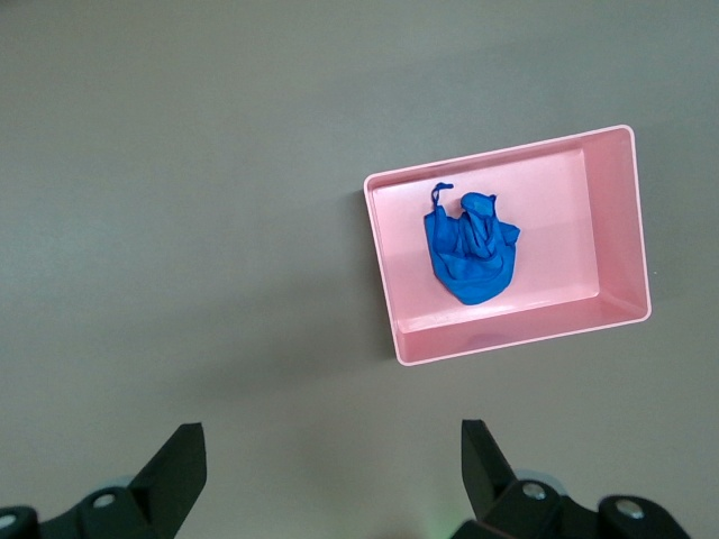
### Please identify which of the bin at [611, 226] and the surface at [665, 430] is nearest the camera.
bin at [611, 226]

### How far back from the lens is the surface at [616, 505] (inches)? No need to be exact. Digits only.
4

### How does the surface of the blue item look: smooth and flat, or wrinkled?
Wrinkled, with folds

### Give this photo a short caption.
Crumpled cloth in a tray

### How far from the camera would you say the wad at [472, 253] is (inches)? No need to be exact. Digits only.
23

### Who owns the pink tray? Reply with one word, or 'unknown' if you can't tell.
Unknown

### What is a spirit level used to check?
Whether a surface is level

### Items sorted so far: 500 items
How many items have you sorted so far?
I have sorted 500 items so far.

